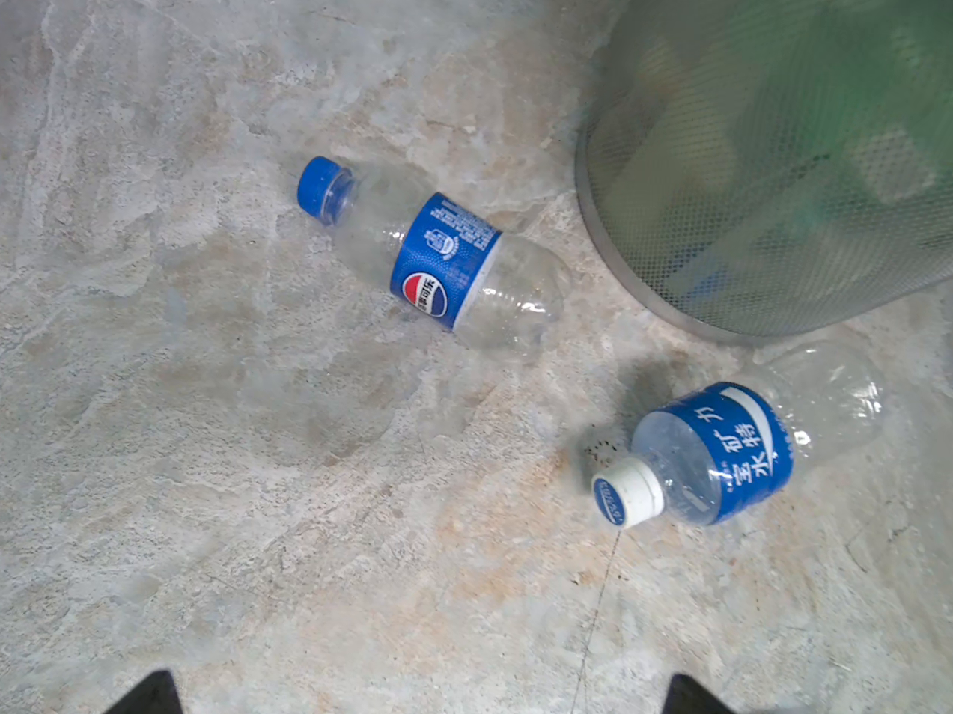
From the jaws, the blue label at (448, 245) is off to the right as seen in the photo.
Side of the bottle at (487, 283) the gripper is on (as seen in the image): left
